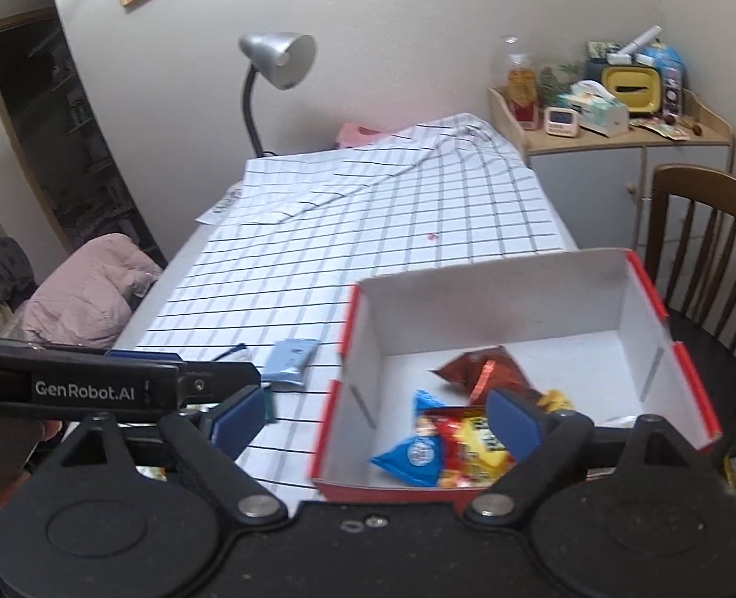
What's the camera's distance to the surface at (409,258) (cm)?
59.9 cm
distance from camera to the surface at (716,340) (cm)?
62.6 cm
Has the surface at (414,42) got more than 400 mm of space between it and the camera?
yes
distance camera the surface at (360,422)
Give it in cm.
34.5 cm
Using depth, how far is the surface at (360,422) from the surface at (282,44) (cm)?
76.1 cm
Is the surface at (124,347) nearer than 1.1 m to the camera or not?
yes
